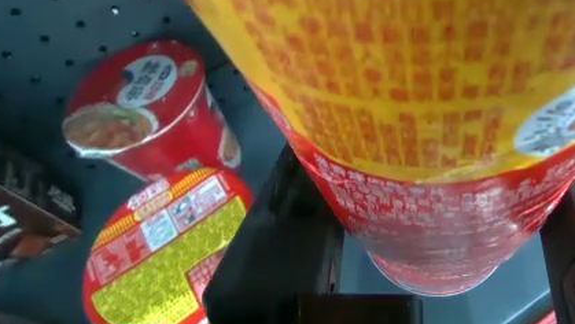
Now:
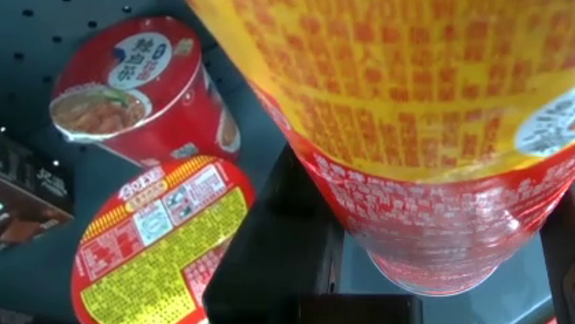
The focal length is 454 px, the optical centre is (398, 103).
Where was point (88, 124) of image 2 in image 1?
[99, 140]
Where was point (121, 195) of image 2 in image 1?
[129, 205]
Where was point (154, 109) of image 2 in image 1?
[160, 125]
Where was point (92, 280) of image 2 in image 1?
[102, 284]
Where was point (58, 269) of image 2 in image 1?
[67, 279]
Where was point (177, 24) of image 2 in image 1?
[182, 47]
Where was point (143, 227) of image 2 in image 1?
[150, 234]
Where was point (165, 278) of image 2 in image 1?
[170, 280]
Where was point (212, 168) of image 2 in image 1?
[214, 179]
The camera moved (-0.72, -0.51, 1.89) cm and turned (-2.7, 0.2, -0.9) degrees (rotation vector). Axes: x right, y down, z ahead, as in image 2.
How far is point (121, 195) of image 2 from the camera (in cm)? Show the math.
Match in image 1: (129, 205)
Lens distortion: small
With the camera's turn undone = (129, 205) rotated by (2.7, -0.2, 0.9) degrees = (128, 179)
Shift in y = 179 - 195 = -16 px
Pixels from centre = 179 - 103 = 76 px
Depth = (focal length * move down - pixels from centre * move ahead) / shift = (454 * (-0.51) - 76 * 1.89) / (-16) = (-231.54 - 143.64) / (-16) = -375.18 / (-16) = 23.4 cm
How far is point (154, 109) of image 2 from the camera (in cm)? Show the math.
Match in image 1: (160, 125)
Lens distortion: small
With the camera's turn undone = (160, 125) rotated by (2.7, -0.2, 0.9) degrees = (158, 100)
Shift in y = 100 - 109 = -9 px, too small to triangulate
Depth: about 26.8 cm
